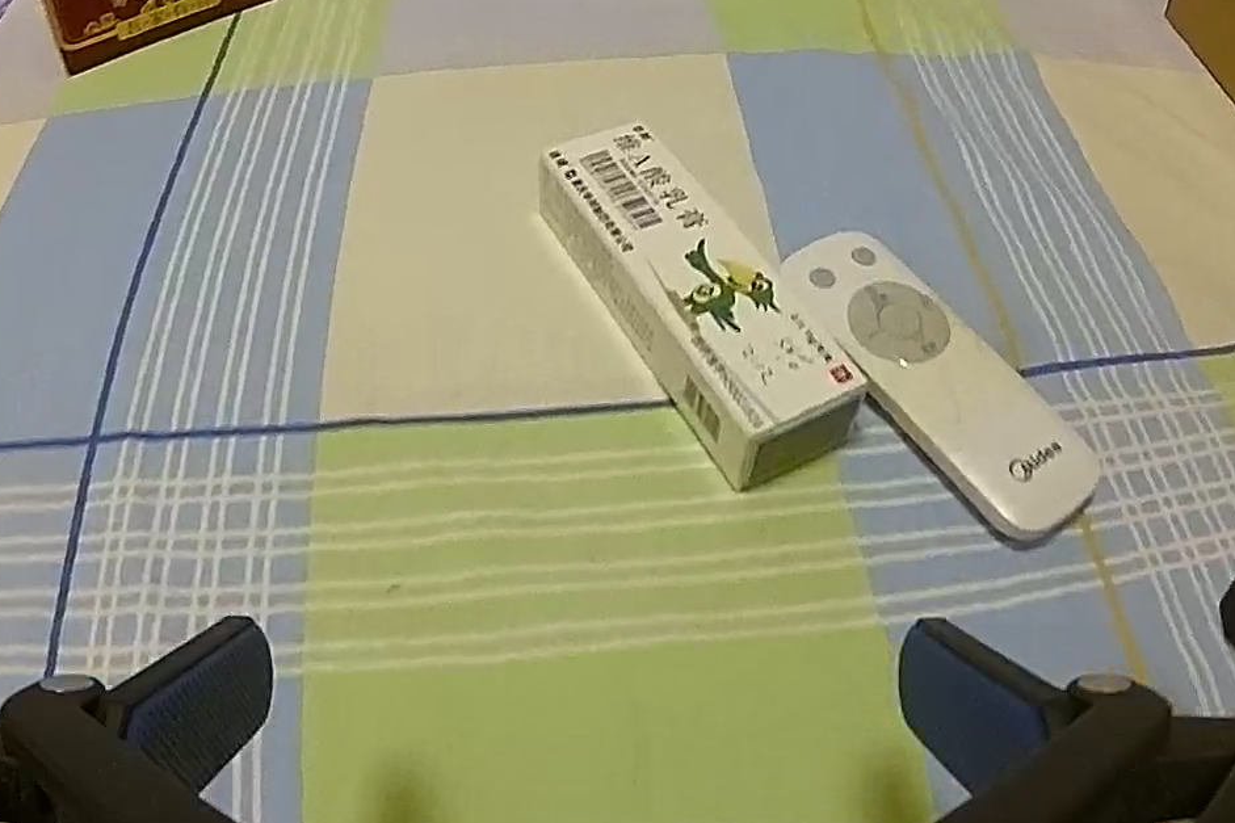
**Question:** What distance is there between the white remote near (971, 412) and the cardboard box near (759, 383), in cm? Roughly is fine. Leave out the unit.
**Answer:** 6

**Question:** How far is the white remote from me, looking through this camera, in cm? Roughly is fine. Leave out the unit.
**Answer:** 26

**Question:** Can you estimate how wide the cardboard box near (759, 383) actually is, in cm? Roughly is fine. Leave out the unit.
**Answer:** 5

